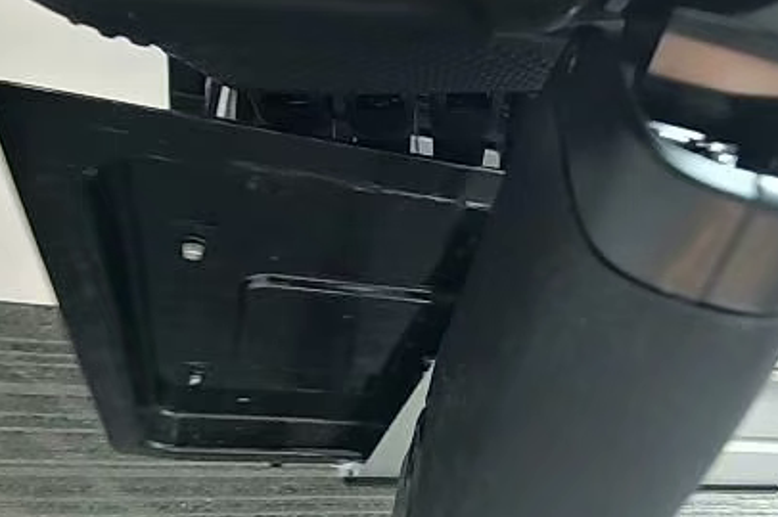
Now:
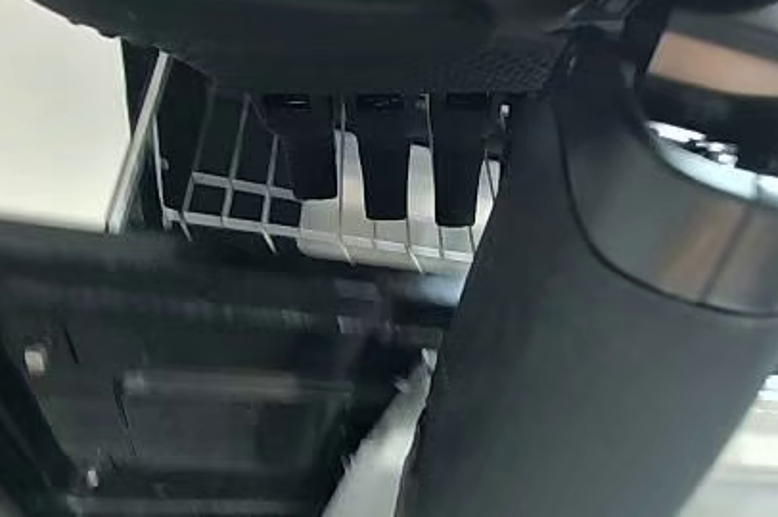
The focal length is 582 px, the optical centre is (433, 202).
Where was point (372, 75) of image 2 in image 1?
on the gripper
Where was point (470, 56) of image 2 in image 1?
on the gripper
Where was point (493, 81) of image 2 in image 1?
on the gripper
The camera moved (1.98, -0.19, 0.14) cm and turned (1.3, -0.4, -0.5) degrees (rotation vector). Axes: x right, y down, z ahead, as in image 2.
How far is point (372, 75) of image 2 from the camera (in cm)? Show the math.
Same point in image 1: it moves with the camera, so can't triangulate
Depth by eye ≈ 8.2 cm
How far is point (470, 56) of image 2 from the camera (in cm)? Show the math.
Same point in image 1: it moves with the camera, so can't triangulate
Depth by eye ≈ 7.5 cm
